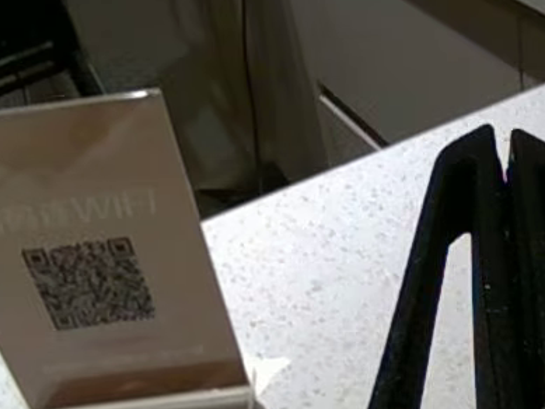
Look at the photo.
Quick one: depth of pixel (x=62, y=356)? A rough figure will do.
41 cm
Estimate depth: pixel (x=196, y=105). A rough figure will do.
184 cm
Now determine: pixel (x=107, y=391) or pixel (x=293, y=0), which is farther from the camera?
pixel (x=293, y=0)
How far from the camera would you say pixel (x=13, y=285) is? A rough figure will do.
38 cm
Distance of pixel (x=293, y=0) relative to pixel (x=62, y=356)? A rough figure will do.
105 cm
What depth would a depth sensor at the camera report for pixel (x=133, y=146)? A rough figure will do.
34 cm
